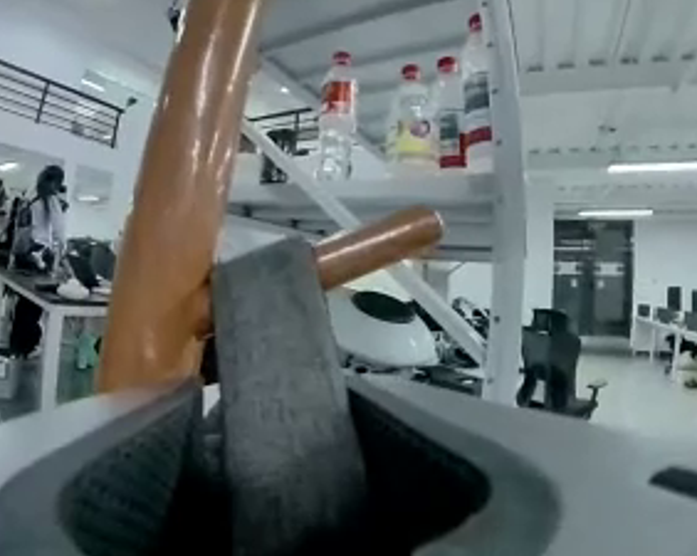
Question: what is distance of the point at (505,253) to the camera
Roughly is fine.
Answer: 15 inches

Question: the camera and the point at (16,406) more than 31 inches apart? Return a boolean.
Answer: True

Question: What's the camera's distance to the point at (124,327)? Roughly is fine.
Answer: 4 inches

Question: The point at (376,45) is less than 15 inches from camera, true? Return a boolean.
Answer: False

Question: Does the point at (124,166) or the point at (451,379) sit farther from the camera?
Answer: The point at (124,166)

